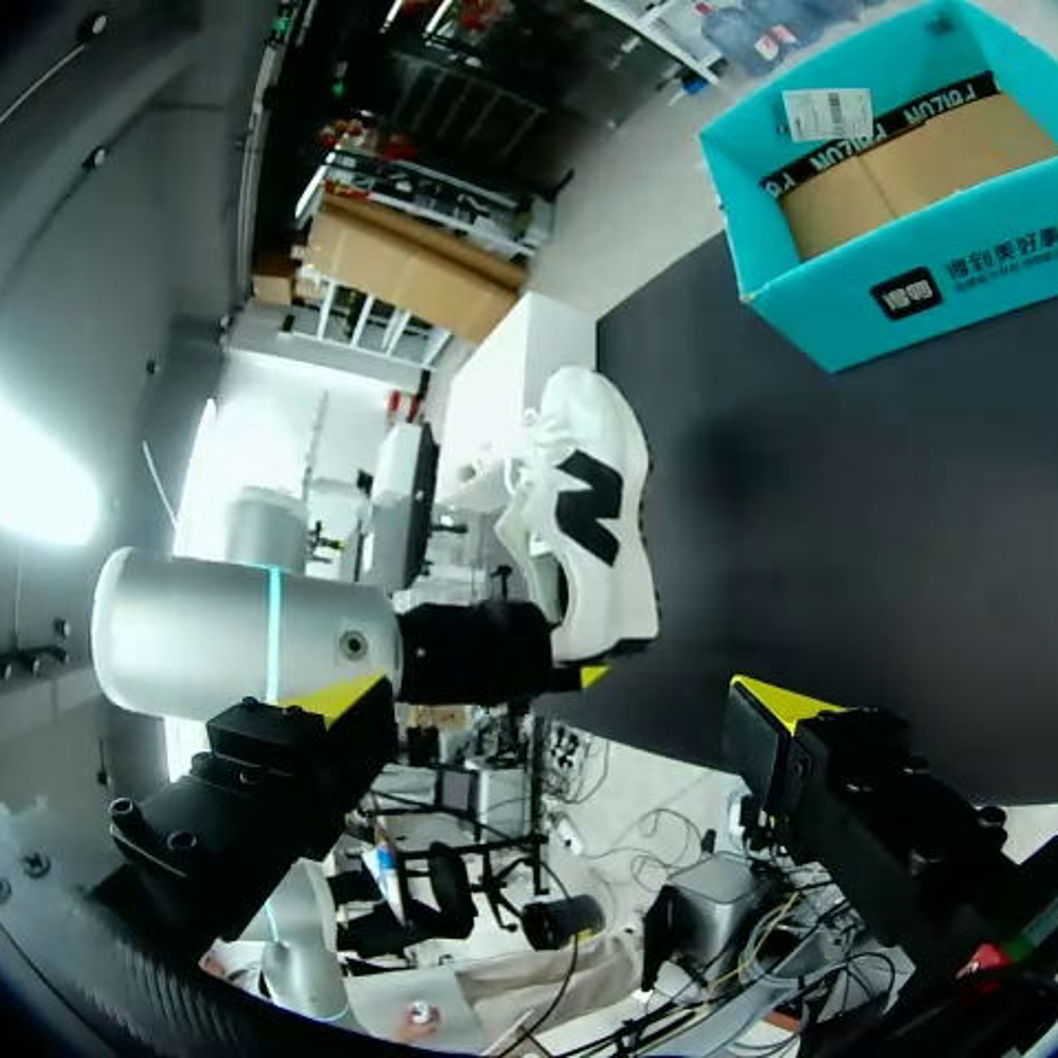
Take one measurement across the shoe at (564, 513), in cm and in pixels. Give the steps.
Physical span ~ 12.6 cm
Opposite edges: (500, 518), (639, 509)
Span in pixels = sqrt((639 - 500)**2 + (518 - 509)**2) = 139 px
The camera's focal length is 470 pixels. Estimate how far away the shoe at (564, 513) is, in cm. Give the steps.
Distance from the camera = focal length * physical span / span in pixels = 470 * 12.6 / 139 = 42.6 cm
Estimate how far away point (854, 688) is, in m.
0.340
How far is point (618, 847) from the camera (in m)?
1.497
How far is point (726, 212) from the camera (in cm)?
34.9
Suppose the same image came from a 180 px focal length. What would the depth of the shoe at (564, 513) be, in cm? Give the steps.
Distance from the camera = focal length * physical span / span in pixels = 180 * 12.6 / 139 = 16.3 cm
